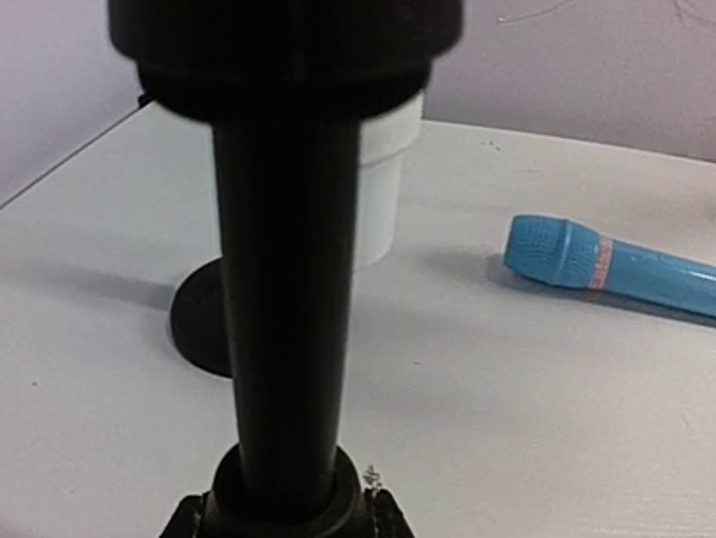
From the camera's viewpoint, is the blue microphone at pixel 652,279 closer in than the point at 149,251?
A. No
B. Yes
Answer: B. Yes
Estimate the camera's range to the point at 695,99.
A. 0.131 meters
B. 0.585 meters
C. 0.216 meters
D. 0.355 meters
Answer: B. 0.585 meters
Going by depth from the camera, is the point at 478,458 the nearer one relative to the point at 447,120?
A. Yes
B. No
Answer: A. Yes
Guess how far the point at 648,283 is from the lens.
A. 0.675 meters
B. 0.365 meters
Answer: B. 0.365 meters
